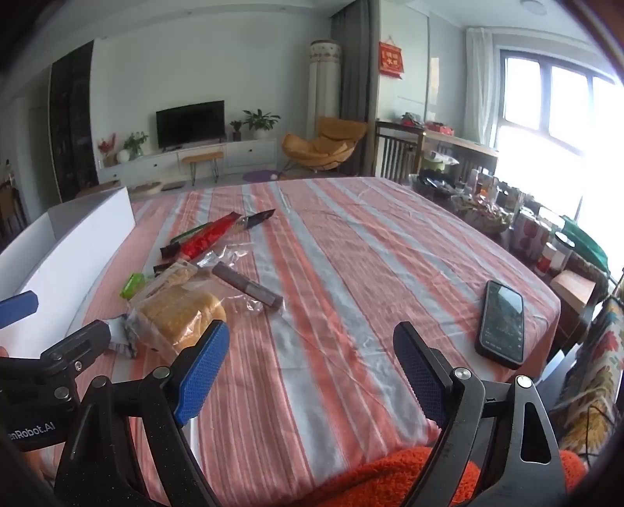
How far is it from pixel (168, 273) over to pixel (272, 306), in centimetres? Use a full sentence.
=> A string stretched from pixel (168, 273) to pixel (272, 306) would measure 14 centimetres.
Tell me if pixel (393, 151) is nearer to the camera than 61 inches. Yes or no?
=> No.
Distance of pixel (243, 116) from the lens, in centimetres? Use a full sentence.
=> From the lens, pixel (243, 116) is about 250 centimetres away.
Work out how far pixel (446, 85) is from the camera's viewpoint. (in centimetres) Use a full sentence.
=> The camera sees pixel (446, 85) at a depth of 223 centimetres.
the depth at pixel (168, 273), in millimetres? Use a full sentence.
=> The range from the camera to pixel (168, 273) is 266 millimetres.
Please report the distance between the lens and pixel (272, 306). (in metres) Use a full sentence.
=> Along the camera's viewing axis, pixel (272, 306) is 0.28 metres out.
